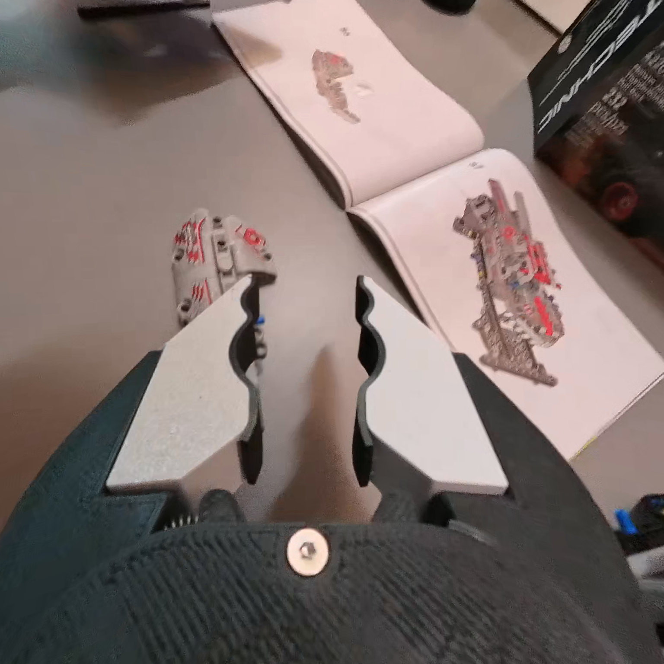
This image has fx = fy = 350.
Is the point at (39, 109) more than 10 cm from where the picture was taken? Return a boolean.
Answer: True
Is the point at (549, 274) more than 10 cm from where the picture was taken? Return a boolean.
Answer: True
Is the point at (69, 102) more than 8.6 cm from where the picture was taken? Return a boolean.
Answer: True
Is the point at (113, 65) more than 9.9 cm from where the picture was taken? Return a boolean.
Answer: True
